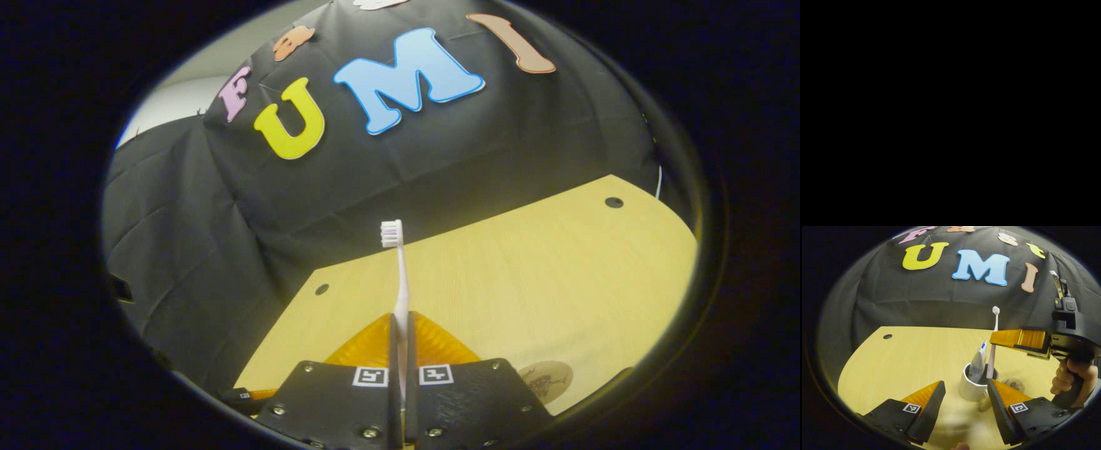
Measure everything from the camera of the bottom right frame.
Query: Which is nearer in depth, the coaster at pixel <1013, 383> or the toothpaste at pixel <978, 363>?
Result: the toothpaste
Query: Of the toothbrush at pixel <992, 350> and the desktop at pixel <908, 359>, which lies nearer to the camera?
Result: the toothbrush
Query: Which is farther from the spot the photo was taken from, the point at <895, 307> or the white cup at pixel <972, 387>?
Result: the point at <895, 307>
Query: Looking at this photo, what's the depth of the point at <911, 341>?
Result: 50.3 cm
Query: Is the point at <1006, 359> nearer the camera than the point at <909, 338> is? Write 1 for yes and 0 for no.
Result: 1
